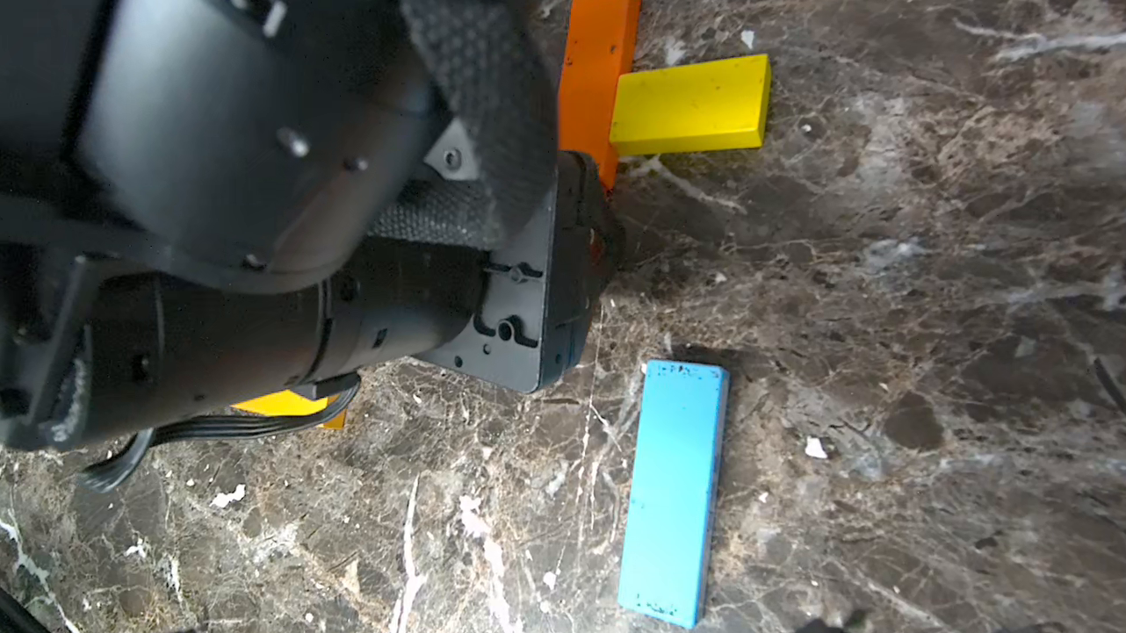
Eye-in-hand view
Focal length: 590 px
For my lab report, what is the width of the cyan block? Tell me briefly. The estimated width of the cyan block is 29 mm.
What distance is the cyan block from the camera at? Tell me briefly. The cyan block is at a depth of 220 mm.
